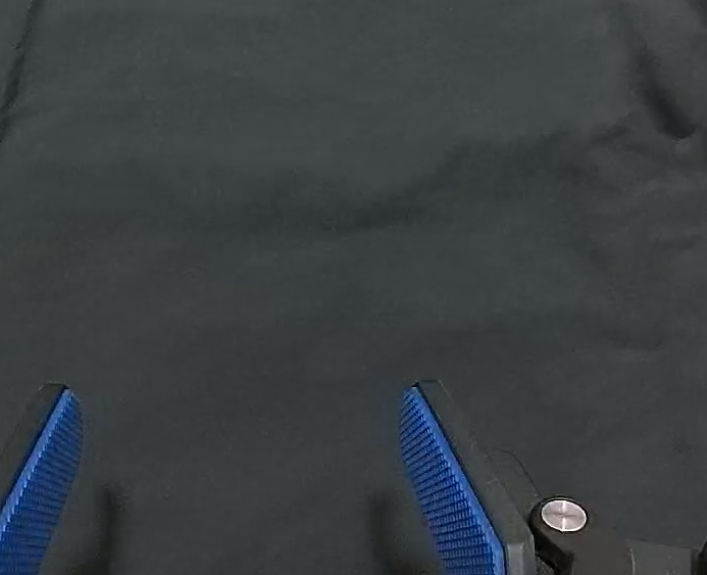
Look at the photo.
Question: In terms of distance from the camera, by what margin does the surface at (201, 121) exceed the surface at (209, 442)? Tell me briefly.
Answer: 39 mm farther.

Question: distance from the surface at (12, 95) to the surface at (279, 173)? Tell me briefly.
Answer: My estimate is 102 mm.

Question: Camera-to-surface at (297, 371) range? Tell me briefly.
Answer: Looks like 171 mm.

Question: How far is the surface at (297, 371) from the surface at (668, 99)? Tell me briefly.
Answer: Somewhere around 186 mm.

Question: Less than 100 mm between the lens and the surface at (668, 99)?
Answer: nope

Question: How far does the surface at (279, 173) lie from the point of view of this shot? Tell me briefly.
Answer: Looks like 194 mm.

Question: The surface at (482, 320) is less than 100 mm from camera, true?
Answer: nope

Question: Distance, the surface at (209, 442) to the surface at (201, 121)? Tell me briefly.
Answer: Close to 104 mm.

